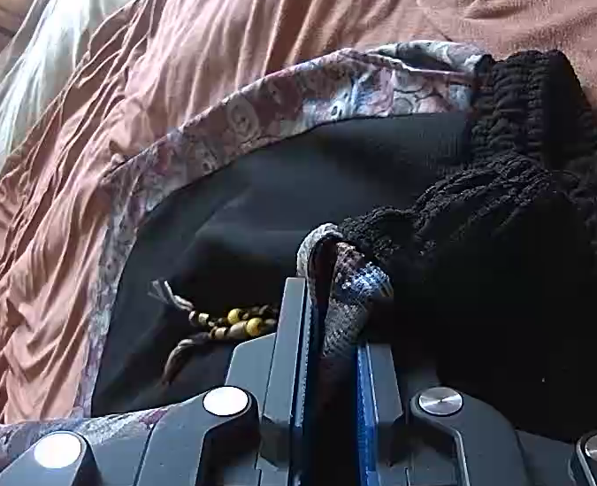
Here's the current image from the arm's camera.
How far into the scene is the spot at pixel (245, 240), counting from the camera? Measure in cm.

The spot at pixel (245, 240) appears at a camera distance of 30cm.

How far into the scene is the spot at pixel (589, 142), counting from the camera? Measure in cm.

The spot at pixel (589, 142) appears at a camera distance of 20cm.

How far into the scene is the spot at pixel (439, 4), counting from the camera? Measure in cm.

The spot at pixel (439, 4) appears at a camera distance of 31cm.

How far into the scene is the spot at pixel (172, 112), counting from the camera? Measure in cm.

The spot at pixel (172, 112) appears at a camera distance of 52cm.

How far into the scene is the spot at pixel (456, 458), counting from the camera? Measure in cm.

The spot at pixel (456, 458) appears at a camera distance of 7cm.

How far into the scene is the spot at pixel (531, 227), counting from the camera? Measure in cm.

The spot at pixel (531, 227) appears at a camera distance of 12cm.

